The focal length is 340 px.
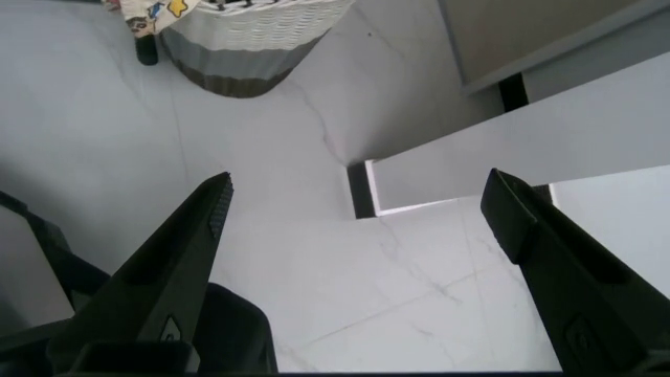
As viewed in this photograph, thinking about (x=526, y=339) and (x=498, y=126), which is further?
(x=526, y=339)

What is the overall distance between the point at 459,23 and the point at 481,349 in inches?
44.05

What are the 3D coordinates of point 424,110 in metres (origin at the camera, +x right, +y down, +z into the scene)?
(0.306, -0.256, 1.125)

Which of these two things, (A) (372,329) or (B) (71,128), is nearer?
(B) (71,128)

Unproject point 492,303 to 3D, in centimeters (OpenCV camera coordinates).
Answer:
(55.2, 39.8, 116.0)

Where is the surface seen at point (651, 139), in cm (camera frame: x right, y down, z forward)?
(36.4, -5.4, 38.2)

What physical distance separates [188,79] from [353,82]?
457 millimetres

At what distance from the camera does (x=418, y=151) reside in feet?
2.35

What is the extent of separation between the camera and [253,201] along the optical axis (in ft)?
2.69

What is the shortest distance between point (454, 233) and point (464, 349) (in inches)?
14.59

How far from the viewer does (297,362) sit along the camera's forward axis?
2.685ft

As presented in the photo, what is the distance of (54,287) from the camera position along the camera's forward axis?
1.483 ft

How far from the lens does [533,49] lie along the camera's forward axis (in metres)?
1.04

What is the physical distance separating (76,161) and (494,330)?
1.29 m

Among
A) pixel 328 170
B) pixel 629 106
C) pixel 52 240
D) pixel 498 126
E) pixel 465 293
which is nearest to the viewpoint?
pixel 629 106

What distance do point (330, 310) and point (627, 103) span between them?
72.7 cm

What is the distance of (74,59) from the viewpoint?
68.0 centimetres

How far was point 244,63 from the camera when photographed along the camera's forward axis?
0.59 m

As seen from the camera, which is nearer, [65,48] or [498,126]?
[498,126]

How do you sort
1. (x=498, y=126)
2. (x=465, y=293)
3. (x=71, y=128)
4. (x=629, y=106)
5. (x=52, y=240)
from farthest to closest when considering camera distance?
(x=465, y=293) > (x=71, y=128) > (x=498, y=126) > (x=52, y=240) > (x=629, y=106)

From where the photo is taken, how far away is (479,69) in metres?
1.18

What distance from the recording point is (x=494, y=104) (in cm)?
130.6

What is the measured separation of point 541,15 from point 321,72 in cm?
68.2
